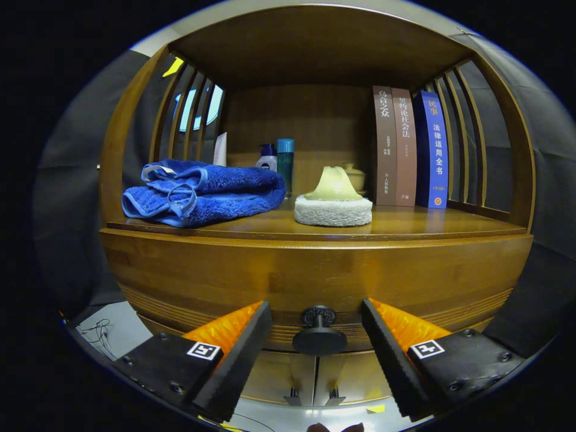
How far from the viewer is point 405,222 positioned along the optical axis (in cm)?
16.3

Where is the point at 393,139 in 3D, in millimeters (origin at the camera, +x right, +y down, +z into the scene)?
(172, -153, 276)

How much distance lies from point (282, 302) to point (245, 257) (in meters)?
0.047

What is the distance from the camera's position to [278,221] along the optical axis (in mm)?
182

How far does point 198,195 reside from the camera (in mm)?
176

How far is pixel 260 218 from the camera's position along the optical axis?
0.661ft

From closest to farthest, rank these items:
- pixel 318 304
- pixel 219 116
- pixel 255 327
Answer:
pixel 255 327 < pixel 318 304 < pixel 219 116

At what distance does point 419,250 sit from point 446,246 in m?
0.025

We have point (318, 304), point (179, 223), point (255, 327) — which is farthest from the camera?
point (179, 223)

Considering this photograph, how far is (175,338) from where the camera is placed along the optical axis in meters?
0.068

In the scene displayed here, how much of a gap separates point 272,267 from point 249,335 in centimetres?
5.4

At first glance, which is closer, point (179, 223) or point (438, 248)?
point (438, 248)

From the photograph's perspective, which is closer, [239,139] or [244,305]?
[244,305]

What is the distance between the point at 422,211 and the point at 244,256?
24.4cm

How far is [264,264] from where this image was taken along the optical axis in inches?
5.07

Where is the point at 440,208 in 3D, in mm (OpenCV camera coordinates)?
(260, -18, 266)

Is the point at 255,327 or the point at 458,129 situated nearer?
the point at 255,327

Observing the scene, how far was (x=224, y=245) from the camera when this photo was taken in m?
0.132

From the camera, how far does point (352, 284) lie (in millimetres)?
122

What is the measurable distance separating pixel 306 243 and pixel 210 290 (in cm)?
9.0

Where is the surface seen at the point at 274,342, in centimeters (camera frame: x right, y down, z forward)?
(-1.7, 12.3, 13.5)

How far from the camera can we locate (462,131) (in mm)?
213

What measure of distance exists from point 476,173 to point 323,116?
0.380m
